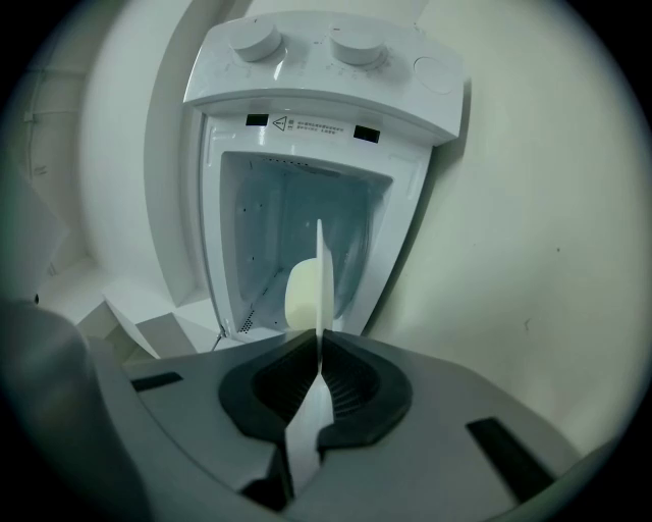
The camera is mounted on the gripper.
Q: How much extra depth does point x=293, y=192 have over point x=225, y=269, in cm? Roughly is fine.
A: 20
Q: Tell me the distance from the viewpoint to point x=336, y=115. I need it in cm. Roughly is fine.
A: 10
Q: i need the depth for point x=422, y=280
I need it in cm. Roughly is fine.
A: 14
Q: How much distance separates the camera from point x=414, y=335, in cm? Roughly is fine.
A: 14
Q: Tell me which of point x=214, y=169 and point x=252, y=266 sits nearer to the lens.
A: point x=214, y=169
